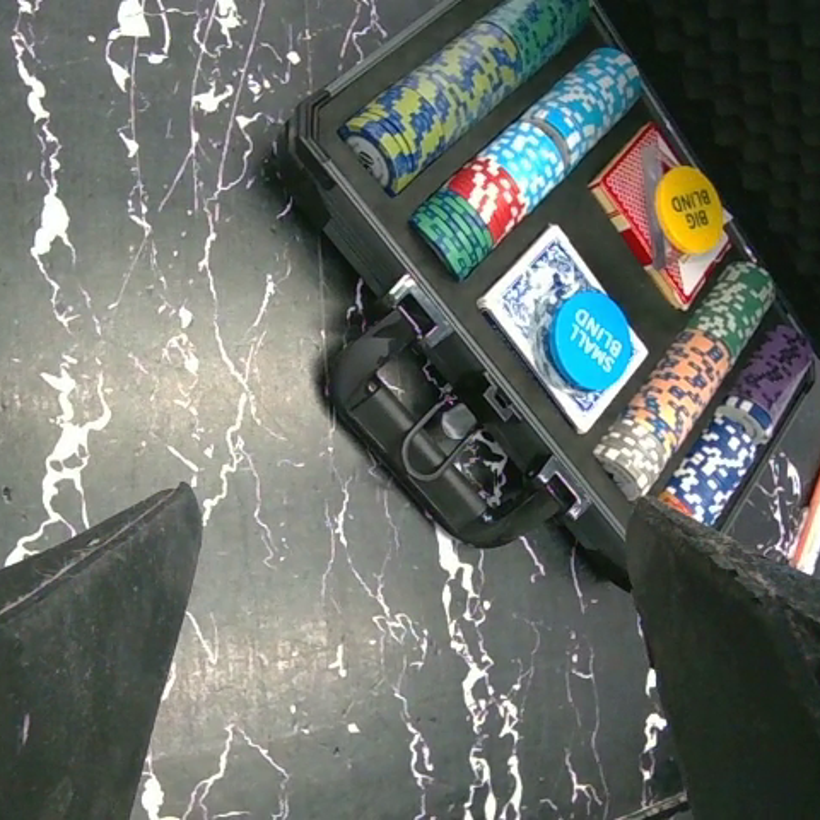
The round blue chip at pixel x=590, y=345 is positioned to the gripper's right.
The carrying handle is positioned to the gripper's left.
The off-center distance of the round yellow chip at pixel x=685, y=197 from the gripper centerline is 15.4 cm right.
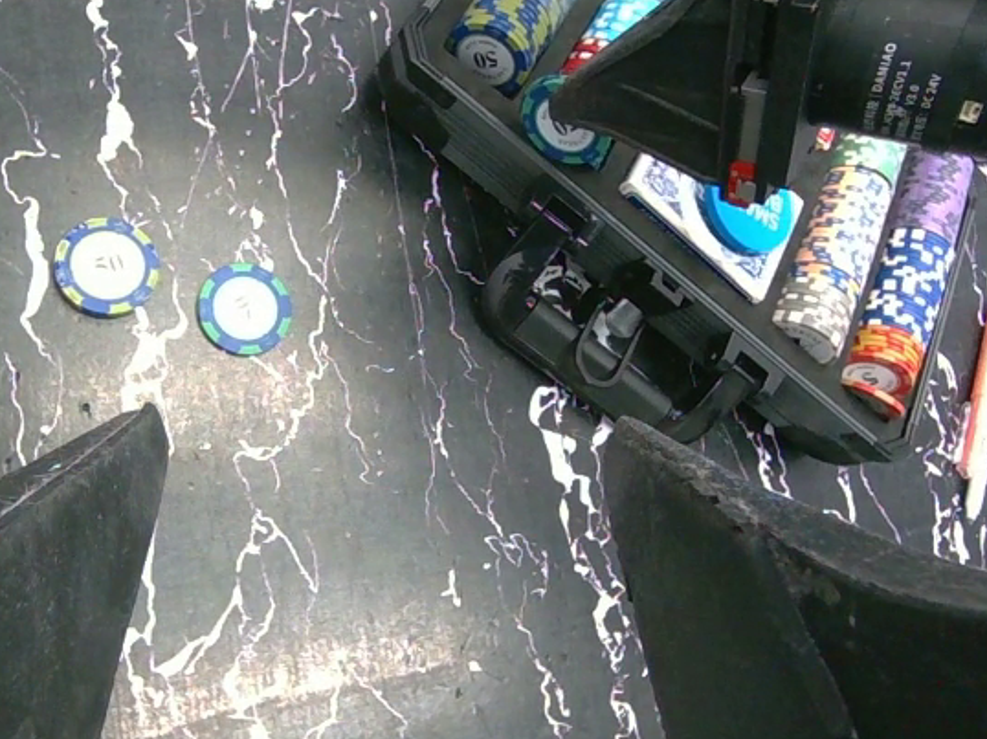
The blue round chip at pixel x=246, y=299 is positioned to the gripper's left.
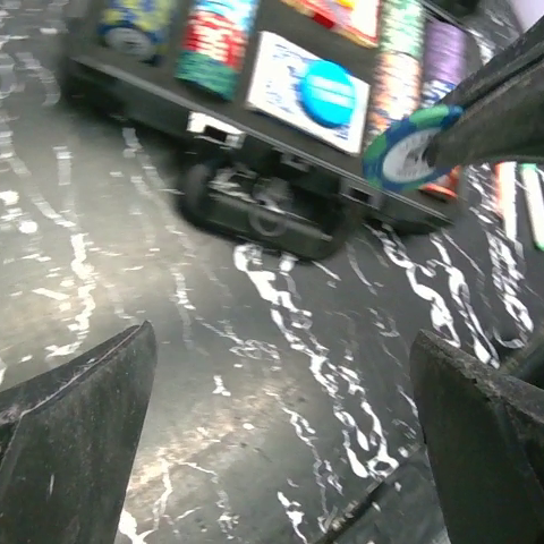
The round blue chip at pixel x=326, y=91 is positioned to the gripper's right.
